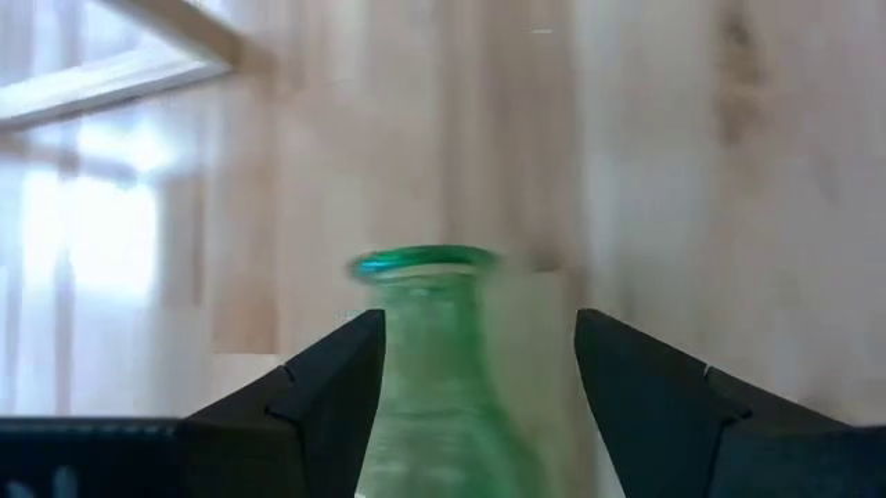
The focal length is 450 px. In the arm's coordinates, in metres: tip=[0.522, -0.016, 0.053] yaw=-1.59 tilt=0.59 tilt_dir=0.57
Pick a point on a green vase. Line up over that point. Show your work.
Green vase: at (447, 451)
Spot straight below the gripper: (526, 325)
Gap right in the picture ≈ -0.027 m
Gap up in the picture ≈ -0.044 m
Picture right, in the arm's axes = (cos(yaw), sin(yaw)) = (cos(-1.59), sin(-1.59)) = (-0.019, -1.000)
Picture up, in the arm's axes = (-sin(yaw), cos(yaw)) = (1.000, -0.019)
Move = gap right × picture right + gap up × picture up = -0.027 × (-0.019, -1.000) + (-0.044) × (1.000, -0.019) = (-0.043, 0.028) m
Goal = tip + move = (0.522, -0.016) + (-0.043, 0.028) = (0.479, 0.012) m
Length of the move = √((-0.043)² + 0.028²) = 0.051 m
Lined up before moving (within 0.02 m)? 0.051 ≥ 0.02, so no
